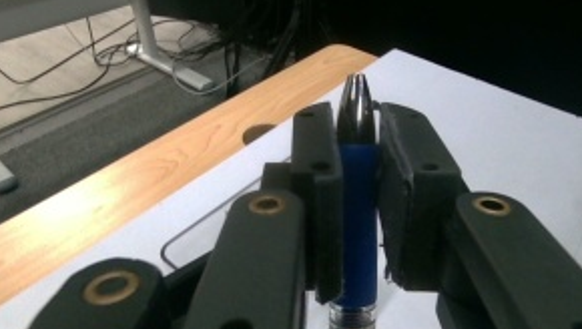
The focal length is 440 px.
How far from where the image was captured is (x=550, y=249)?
0.208 ft

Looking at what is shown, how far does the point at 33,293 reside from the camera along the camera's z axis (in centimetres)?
31.1

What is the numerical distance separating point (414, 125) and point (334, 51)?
0.585m

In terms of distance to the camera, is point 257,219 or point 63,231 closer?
point 257,219

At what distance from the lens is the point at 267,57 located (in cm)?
203.8

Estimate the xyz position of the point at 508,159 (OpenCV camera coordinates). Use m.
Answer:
(0.222, -0.005, 0.427)

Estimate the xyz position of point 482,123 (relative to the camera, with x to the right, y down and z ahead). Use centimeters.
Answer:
(21.5, -4.6, 47.4)

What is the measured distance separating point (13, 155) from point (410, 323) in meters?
1.553

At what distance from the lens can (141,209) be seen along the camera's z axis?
1.318 feet

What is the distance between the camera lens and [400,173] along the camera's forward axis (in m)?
0.085

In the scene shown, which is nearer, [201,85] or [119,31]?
[201,85]

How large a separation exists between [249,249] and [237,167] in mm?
351

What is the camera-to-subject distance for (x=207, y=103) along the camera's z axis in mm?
1754

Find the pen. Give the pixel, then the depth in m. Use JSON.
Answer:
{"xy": [358, 213], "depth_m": 0.104}

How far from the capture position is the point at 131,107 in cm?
172.7

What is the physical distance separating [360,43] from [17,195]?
1.166 m

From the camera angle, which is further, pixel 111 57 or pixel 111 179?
pixel 111 57

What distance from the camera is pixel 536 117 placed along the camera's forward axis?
0.484m
